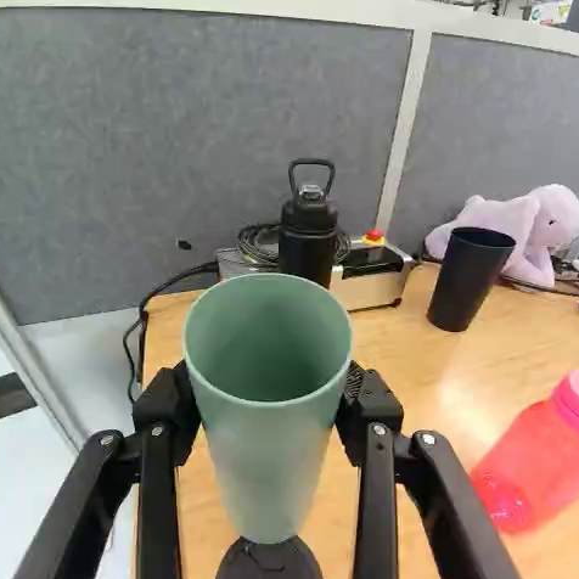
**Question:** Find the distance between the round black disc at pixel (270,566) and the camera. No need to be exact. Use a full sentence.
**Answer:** Seen from the camera, the round black disc at pixel (270,566) lies at a depth of 250mm.

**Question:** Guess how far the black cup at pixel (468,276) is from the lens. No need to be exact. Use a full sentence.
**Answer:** Measured from the camera, the black cup at pixel (468,276) is 456mm away.

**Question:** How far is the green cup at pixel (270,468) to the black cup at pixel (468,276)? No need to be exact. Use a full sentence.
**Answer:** The vector from the green cup at pixel (270,468) to the black cup at pixel (468,276) has a length of 471mm.

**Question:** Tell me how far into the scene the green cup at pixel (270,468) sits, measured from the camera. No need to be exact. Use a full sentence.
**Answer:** From the look of it, the green cup at pixel (270,468) is 126mm from the camera.

